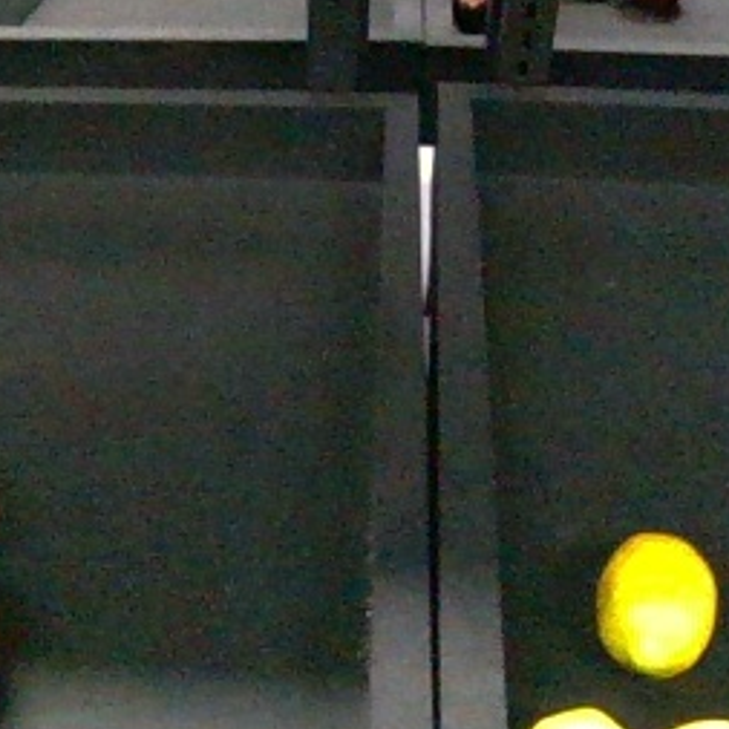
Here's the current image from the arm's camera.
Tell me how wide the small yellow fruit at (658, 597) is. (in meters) 0.055
